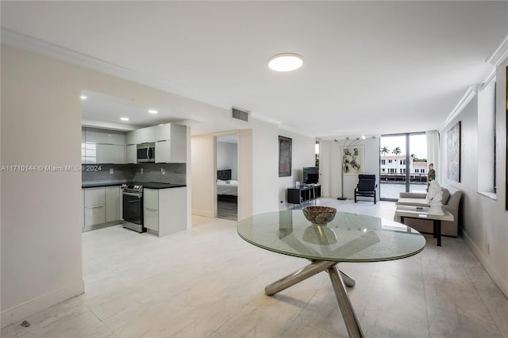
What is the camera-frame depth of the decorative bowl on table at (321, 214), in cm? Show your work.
Edge pixels: (302, 211), (336, 214)
Real size across the view ≈ 31.0 cm
Apparent size = √((336 - 302)² + (214 - 211)²) = 34 px
Focal length ≈ 240 px
Depth = focal length · real size / apparent size = 240 · 31.0 / 34 = 218.8 cm
